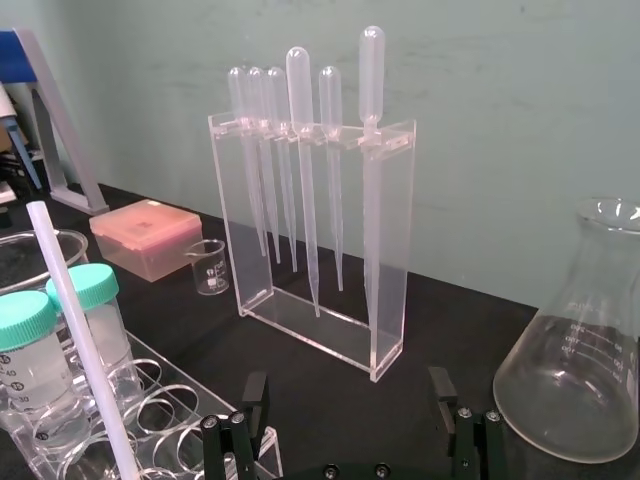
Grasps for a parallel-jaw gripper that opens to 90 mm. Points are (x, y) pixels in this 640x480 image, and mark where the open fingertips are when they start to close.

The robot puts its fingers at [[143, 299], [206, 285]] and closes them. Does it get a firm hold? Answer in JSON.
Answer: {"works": false, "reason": "finger_hits_object"}

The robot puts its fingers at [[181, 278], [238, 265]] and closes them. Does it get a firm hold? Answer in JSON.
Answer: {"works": true}

